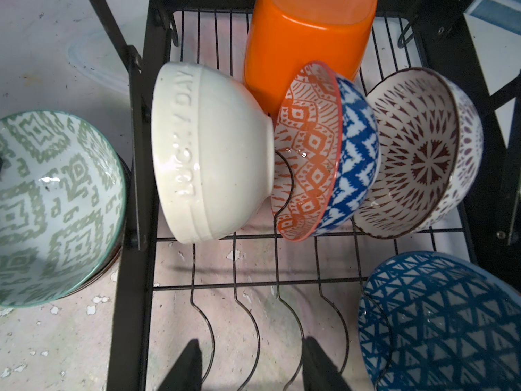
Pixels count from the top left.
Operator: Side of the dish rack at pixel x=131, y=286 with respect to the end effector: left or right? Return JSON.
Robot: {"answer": "left"}
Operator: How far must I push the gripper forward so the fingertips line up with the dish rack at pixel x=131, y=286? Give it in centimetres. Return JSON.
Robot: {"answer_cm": 6.0}
